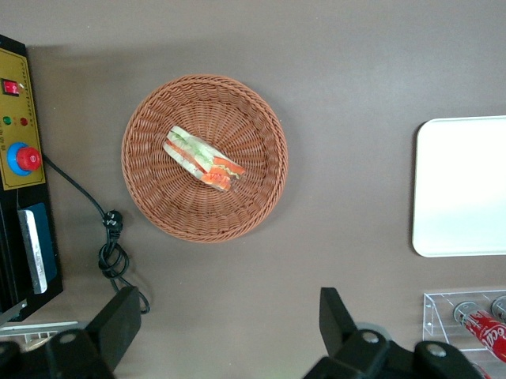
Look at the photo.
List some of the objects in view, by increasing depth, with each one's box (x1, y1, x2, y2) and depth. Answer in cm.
wrapped sandwich: [164, 126, 244, 191]; 47.2 cm
yellow black control box: [0, 45, 45, 190]; 51.9 cm
round wicker basket: [122, 75, 288, 242]; 56.0 cm
red soda can: [454, 302, 506, 362]; 57.0 cm
white tray: [413, 116, 506, 257]; 58.4 cm
clear plastic bin: [423, 289, 506, 379]; 62.8 cm

